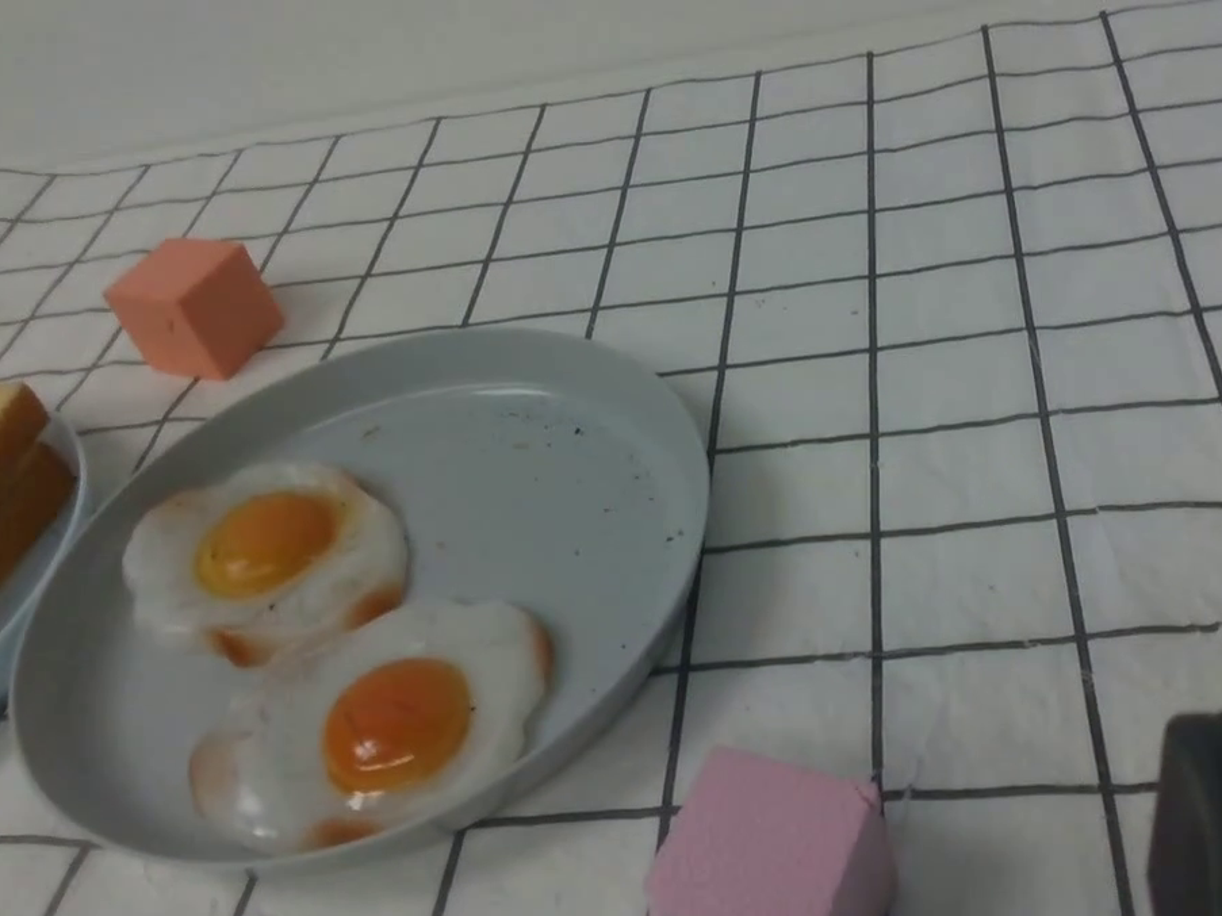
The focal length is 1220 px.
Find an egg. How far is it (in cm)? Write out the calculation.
Position in the image: (374, 732)
Opposite edges: (194, 803), (551, 655)
Apparent span = sqrt((551 - 194)^2 + (803 - 655)^2) = 386 px
True span: about 9.2 cm
Distance from the camera = focal length * true span / apparent span = 1220 * 9.2 / 386 = 29.1 cm
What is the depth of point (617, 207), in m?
0.471
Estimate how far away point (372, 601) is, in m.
0.332
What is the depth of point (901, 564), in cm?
31.4
